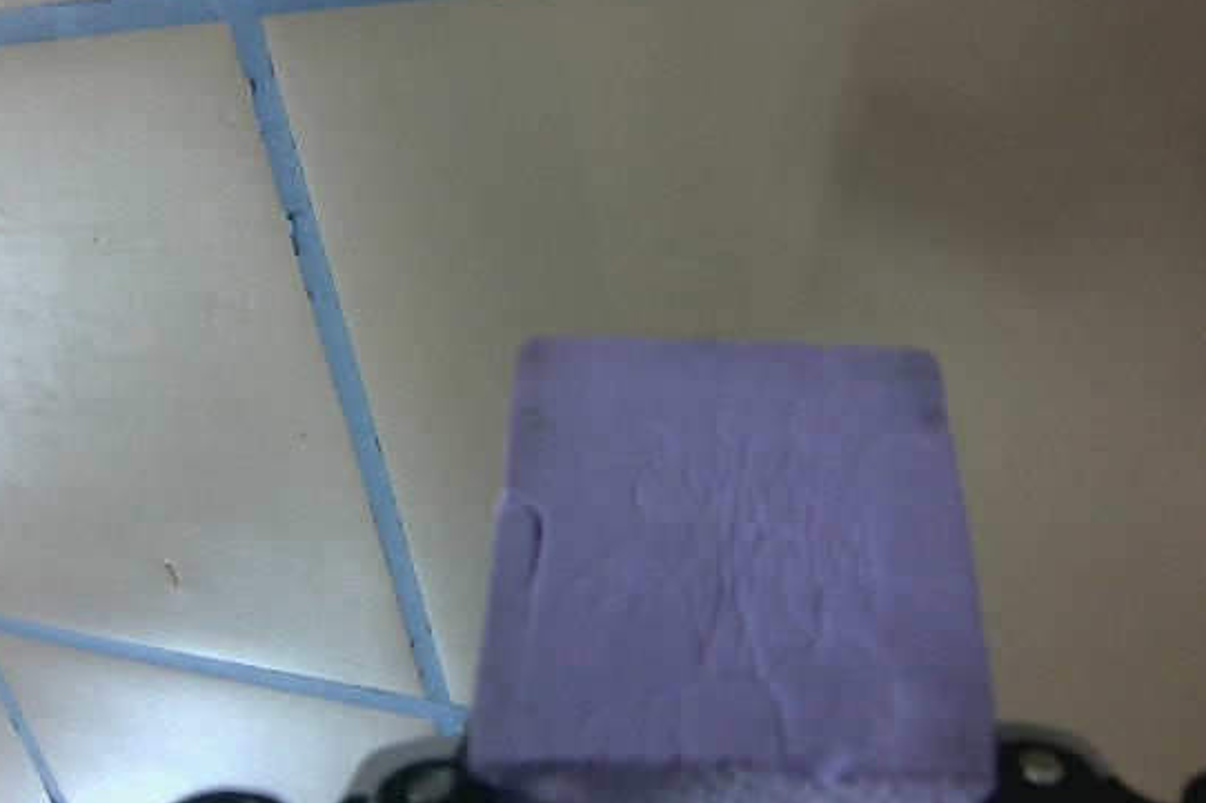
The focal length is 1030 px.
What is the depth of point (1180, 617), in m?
0.24
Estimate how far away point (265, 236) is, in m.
0.28
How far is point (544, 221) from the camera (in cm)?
24.9
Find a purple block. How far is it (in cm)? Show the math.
Position in the image: (733, 586)
Endpoints: (495, 567), (971, 575)
Span in pixels = √((971 - 495)² + (575 - 567)²) = 476 px
Actual span ≈ 5.8 cm
Distance = focal length · actual span / span in pixels = 1030 · 5.8 / 476 = 12.6 cm
